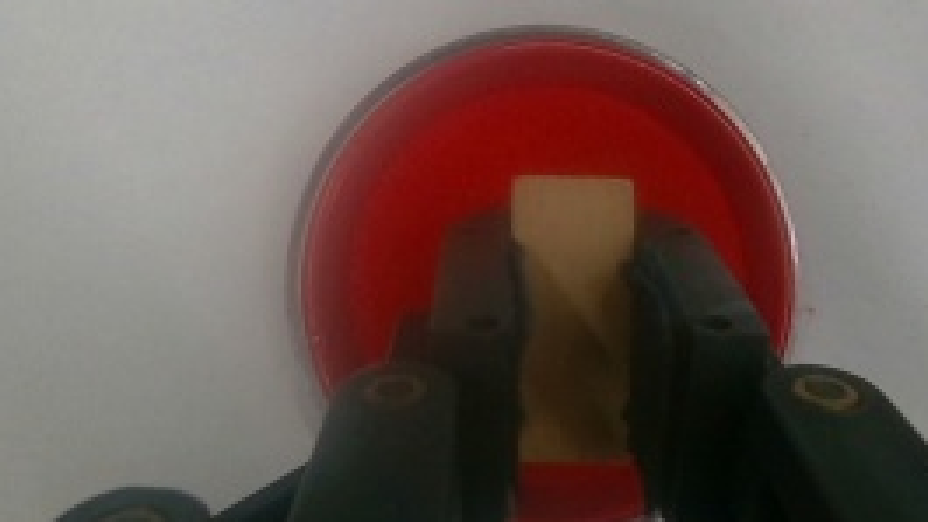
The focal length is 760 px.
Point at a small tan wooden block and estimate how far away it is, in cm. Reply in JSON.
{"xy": [569, 208], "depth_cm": 9.3}
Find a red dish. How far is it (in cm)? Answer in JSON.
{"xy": [558, 103], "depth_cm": 12.0}
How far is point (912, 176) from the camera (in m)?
0.138
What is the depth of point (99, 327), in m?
0.124
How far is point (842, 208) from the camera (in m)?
0.137
